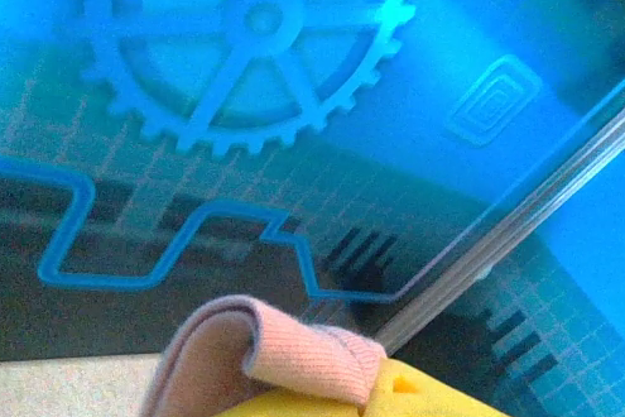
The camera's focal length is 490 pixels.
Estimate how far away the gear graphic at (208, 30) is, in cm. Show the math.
Real size ≈ 26.5 cm
Edges: (77, 30), (394, 30)
Apparent size = 394 − 77 = 317 px
Distance from the camera = focal length × real size ÷ apparent size = 490 × 26.5 ÷ 317 = 41.0 cm
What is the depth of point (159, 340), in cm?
66.7
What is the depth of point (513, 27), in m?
0.532
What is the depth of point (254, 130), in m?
0.479
